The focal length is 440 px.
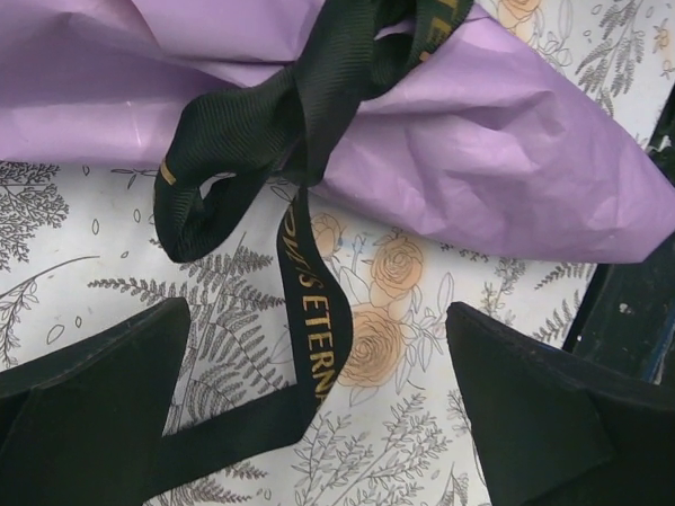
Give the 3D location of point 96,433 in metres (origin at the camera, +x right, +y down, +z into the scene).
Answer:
(-0.048, 0.036, 0.086)

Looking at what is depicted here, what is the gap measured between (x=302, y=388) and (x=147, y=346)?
0.085 m

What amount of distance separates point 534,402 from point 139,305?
0.473ft

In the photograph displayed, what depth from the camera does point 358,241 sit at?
0.199 m

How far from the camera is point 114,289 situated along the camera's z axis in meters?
0.167

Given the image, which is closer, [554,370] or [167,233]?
[554,370]

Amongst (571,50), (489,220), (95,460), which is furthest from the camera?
(571,50)

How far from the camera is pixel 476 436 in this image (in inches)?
4.77

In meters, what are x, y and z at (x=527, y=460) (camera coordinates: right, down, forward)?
(0.039, 0.043, 0.091)

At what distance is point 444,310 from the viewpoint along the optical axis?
21.9cm

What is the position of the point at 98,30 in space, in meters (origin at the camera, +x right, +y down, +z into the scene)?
(-0.049, -0.046, 0.088)

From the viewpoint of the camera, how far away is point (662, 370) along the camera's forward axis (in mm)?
277

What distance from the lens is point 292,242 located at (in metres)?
0.136

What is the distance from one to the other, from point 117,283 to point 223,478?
9.7cm

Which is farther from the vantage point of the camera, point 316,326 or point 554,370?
point 316,326

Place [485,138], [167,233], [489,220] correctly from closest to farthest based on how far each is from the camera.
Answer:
[167,233]
[485,138]
[489,220]

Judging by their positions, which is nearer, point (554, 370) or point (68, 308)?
point (554, 370)

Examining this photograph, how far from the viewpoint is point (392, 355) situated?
213 mm

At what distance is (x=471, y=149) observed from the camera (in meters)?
0.148

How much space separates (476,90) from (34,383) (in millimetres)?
131

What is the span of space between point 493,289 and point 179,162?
0.576 feet

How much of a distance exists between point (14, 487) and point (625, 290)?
0.969 feet

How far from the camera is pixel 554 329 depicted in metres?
0.245
